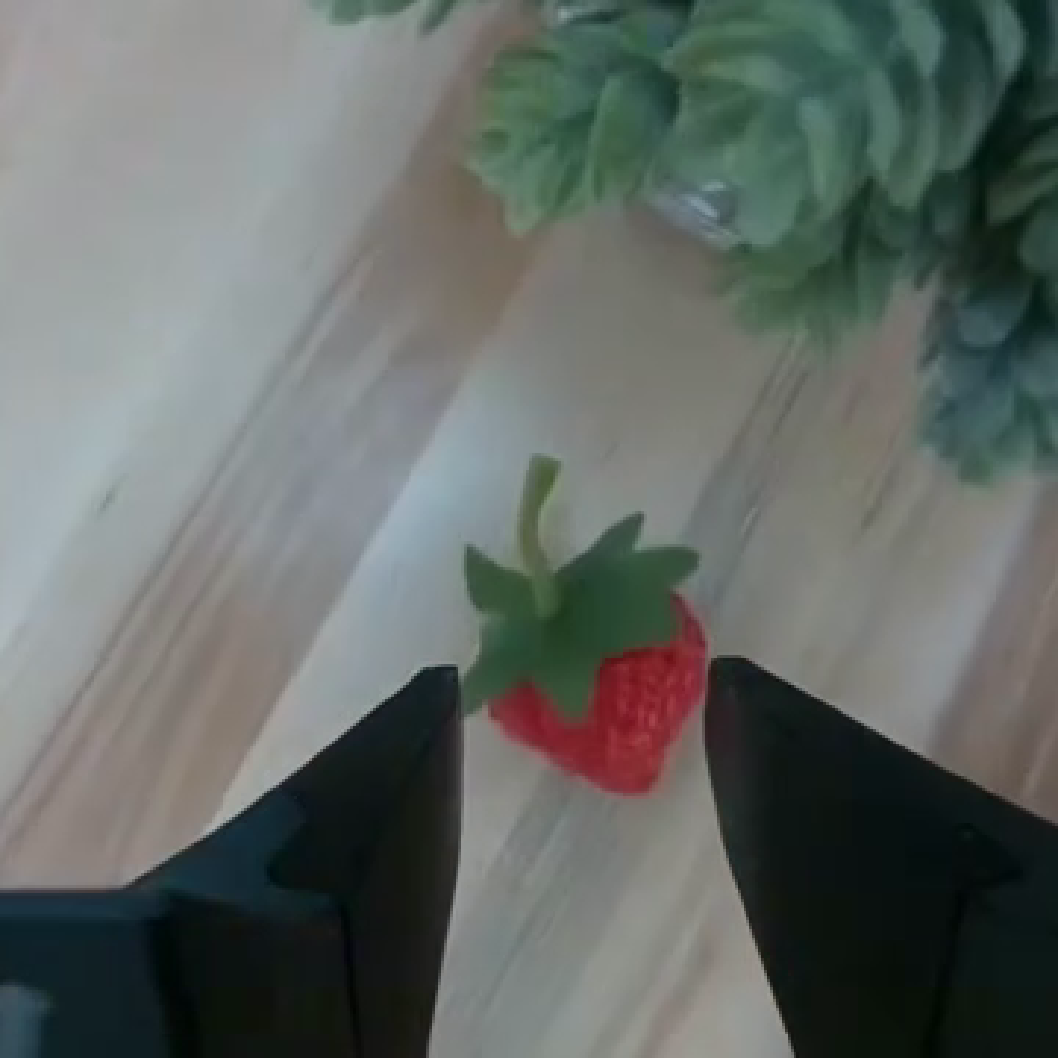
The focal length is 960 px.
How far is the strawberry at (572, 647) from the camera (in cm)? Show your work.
Real span ~ 3.7 cm
Edges: (514, 735), (639, 547)
Span in the image = sqrt((639 - 514)**2 + (735 - 547)**2) = 226 px
Distance = focal length * real span / span in the image = 960 * 3.7 / 226 = 15.7 cm
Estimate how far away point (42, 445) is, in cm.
15.9
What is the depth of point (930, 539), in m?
0.159
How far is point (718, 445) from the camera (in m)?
0.160
